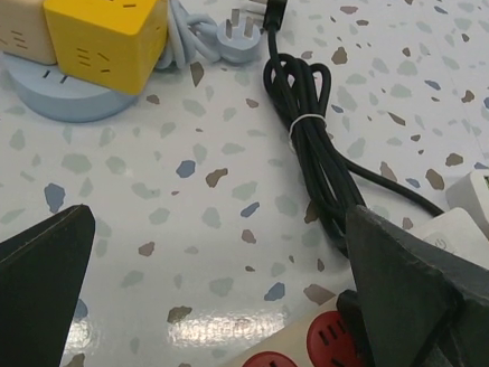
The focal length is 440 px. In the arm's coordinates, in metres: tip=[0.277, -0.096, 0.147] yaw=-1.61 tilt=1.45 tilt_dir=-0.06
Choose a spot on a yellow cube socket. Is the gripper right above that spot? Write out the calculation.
Yellow cube socket: at (106, 10)
Going straight down, the gripper lands at: (188, 313)
Gap right in the image ≈ -0.064 m
Gap up in the image ≈ 0.148 m
Image right, in the arm's axes = (cos(yaw), sin(yaw)) = (cos(-1.61), sin(-1.61)) = (-0.039, -0.999)
Image up, in the arm's axes = (-sin(yaw), cos(yaw)) = (0.999, -0.039)
Move = gap right × image right + gap up × image up = -0.064 × (-0.039, -0.999) + 0.148 × (0.999, -0.039) = (0.150, 0.058) m
Goal = tip + move = (0.277, -0.096) + (0.150, 0.058) = (0.427, -0.038) m
Length of the move = √(0.150² + 0.058²) = 0.161 m
Lined up (within 0.02 m)? 0.161 ≥ 0.02, so no
